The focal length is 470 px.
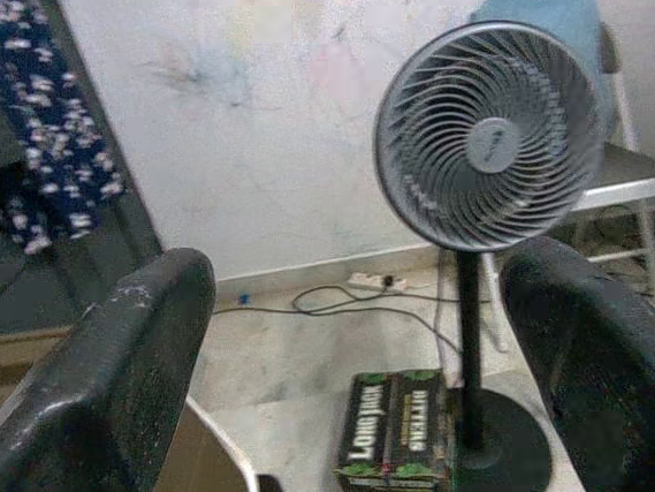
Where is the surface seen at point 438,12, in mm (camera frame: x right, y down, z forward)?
(282, -598, 1181)

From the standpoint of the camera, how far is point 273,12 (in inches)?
46.05

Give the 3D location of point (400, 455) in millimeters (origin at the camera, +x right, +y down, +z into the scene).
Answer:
(125, 363, 806)

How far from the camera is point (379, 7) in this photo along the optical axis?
1174 mm

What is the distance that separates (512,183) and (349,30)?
32.28 inches

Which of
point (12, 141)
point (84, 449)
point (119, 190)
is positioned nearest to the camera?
point (84, 449)

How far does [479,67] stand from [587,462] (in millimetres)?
523

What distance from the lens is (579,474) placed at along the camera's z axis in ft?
0.243

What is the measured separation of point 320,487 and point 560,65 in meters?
0.852

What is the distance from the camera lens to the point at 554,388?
81mm

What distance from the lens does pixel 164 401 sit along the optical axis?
0.247 feet

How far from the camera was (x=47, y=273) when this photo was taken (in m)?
0.933

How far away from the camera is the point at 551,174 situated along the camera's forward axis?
1.786 ft

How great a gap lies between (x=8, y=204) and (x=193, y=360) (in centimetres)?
91.4

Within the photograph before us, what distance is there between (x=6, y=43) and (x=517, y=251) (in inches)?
41.69

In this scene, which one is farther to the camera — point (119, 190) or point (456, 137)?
point (119, 190)

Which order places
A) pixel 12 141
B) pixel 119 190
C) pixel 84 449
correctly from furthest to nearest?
pixel 119 190 > pixel 12 141 > pixel 84 449

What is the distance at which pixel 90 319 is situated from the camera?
6.5 centimetres

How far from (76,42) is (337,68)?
670mm

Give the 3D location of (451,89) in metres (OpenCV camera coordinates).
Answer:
(0.140, -0.177, 0.523)

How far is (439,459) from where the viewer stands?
0.785 meters

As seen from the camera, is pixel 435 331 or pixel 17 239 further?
pixel 435 331

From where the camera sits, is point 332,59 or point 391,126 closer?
point 391,126
